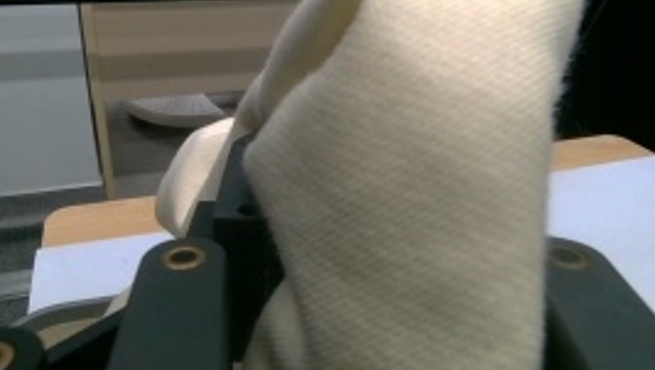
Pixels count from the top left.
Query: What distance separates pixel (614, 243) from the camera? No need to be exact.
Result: 56 cm.
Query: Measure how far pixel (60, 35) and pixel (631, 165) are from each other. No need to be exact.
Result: It's about 127 cm.
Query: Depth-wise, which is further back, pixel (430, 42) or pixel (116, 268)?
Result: Pixel (116, 268) is farther.
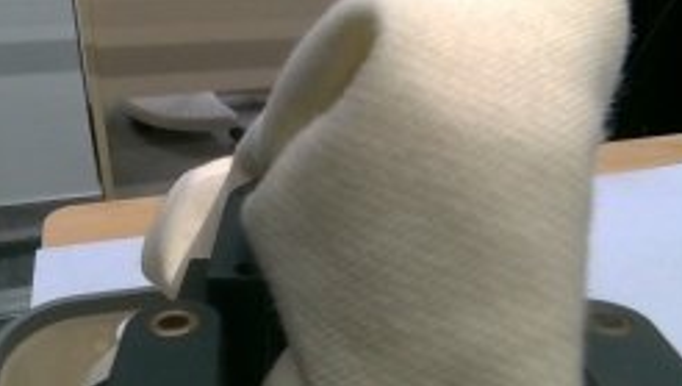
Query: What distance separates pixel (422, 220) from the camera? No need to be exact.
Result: 6 cm.
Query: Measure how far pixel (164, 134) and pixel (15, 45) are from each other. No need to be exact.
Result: It's about 76 cm.
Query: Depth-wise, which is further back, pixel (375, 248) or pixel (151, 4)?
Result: Pixel (151, 4) is farther.
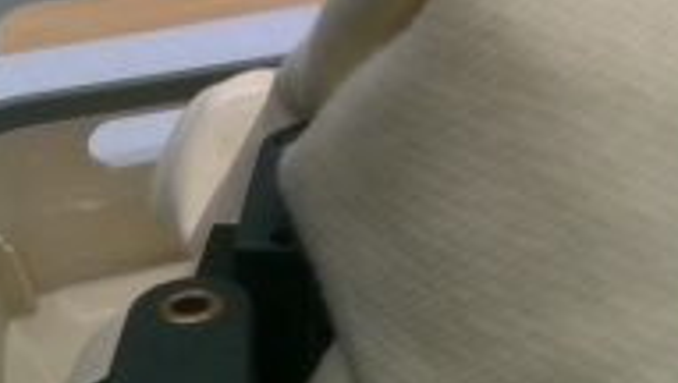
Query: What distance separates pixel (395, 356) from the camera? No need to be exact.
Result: 7 cm.
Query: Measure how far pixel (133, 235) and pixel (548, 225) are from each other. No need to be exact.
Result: It's about 27 cm.
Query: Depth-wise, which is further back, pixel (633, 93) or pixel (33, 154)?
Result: Pixel (33, 154) is farther.
